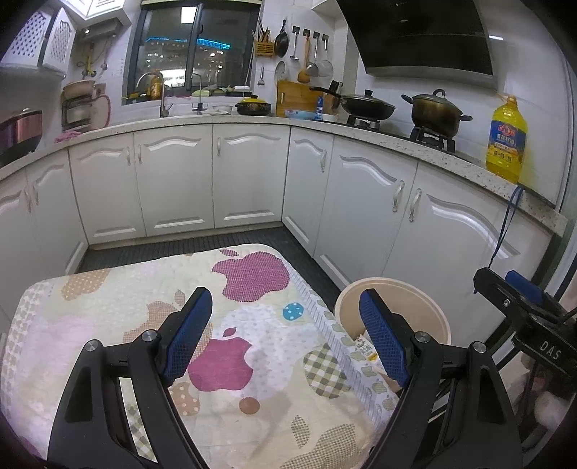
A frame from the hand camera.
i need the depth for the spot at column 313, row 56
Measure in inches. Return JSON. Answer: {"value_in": 49.1}
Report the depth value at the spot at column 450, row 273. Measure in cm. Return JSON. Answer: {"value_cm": 48.3}
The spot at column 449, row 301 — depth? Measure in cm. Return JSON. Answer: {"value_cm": 48.3}
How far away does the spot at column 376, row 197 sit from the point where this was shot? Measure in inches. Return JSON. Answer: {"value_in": 28.7}
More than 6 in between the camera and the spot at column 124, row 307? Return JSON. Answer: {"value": true}
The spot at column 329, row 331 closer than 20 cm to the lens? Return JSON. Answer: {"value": false}
